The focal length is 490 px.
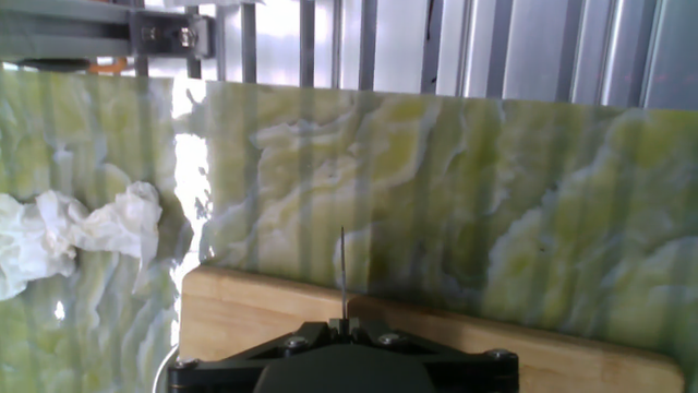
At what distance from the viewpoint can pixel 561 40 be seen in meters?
0.287

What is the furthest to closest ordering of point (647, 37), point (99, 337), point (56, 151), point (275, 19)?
1. point (99, 337)
2. point (56, 151)
3. point (275, 19)
4. point (647, 37)

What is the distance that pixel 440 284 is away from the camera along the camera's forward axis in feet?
1.099

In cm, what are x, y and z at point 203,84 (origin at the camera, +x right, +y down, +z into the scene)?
(-10.2, -7.3, 33.7)

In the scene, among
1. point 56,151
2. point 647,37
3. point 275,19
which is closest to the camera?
point 647,37

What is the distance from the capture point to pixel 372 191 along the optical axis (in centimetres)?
33.0

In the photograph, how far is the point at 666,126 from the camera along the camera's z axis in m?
0.284

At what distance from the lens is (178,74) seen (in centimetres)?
34.1

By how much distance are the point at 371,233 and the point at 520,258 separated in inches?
3.88

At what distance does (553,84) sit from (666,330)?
0.558ft

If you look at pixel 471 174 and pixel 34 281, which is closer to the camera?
pixel 471 174

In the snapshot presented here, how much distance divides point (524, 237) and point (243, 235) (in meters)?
0.193

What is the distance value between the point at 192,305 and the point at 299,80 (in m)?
0.178

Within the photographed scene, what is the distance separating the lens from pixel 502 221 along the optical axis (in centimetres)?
31.7

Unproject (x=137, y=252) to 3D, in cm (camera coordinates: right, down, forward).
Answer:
(-15.3, 4.3, 35.3)

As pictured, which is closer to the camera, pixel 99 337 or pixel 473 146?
pixel 473 146

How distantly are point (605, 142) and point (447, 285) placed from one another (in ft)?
0.434

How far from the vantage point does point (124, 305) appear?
0.393 meters

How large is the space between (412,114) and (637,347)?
0.207 metres

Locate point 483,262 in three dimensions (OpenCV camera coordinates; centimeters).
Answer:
(8.7, 4.7, 32.5)

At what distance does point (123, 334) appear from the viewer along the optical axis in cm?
40.0

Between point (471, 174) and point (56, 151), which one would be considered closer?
point (471, 174)

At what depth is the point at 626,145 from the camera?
0.956 ft
